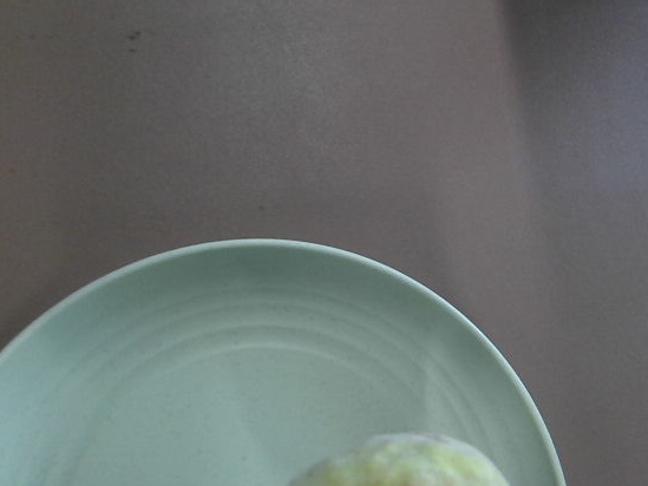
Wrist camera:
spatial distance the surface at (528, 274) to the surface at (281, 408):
5 inches
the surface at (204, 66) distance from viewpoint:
9 inches
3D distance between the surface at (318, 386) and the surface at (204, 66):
6 inches
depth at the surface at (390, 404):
9 inches
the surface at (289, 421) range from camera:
8 inches
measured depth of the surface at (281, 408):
8 inches
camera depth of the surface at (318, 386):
9 inches
